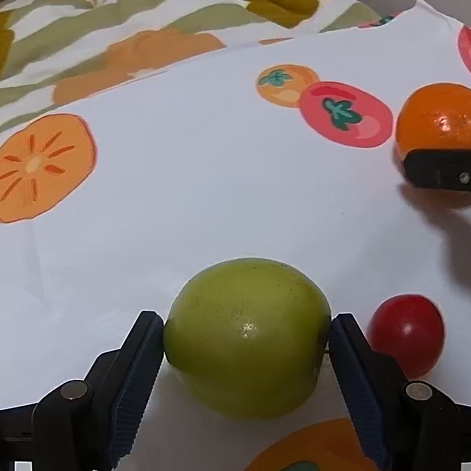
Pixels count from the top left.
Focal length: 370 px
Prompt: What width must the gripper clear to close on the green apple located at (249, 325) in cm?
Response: Roughly 5.0 centimetres

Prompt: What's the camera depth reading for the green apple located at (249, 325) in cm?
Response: Roughly 10.3 centimetres

